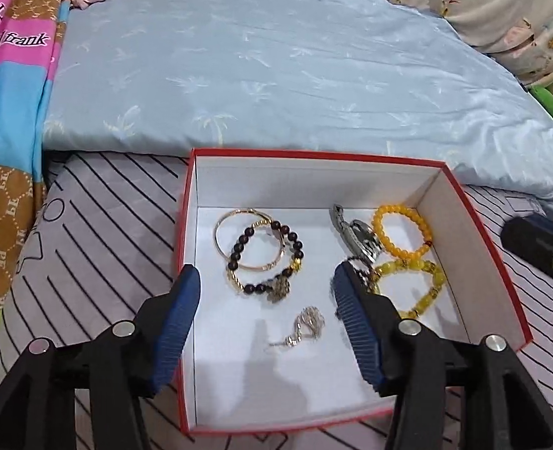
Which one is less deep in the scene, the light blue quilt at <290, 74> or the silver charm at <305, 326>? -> the silver charm
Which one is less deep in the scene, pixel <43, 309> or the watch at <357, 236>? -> pixel <43, 309>
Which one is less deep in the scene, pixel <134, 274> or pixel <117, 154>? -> pixel <134, 274>
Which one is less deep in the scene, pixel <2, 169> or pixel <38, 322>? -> pixel <38, 322>
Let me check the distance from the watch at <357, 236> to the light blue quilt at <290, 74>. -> approximately 23.0 centimetres
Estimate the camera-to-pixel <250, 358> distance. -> approximately 19.1 centimetres
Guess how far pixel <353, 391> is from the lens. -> approximately 18.5 centimetres
